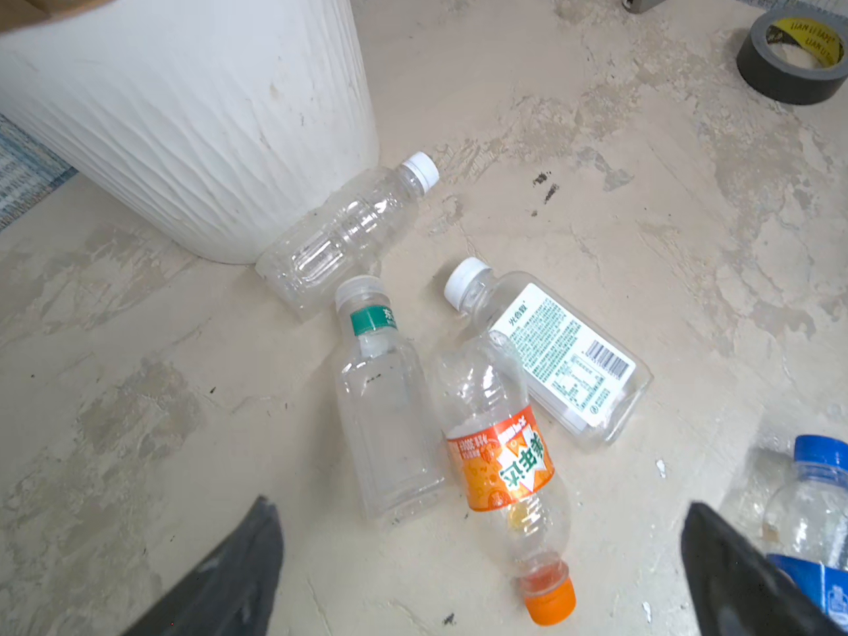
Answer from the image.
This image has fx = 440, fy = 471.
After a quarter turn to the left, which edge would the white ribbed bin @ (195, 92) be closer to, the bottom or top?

bottom

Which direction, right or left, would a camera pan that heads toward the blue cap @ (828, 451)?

right

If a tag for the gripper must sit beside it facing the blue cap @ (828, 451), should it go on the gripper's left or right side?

right

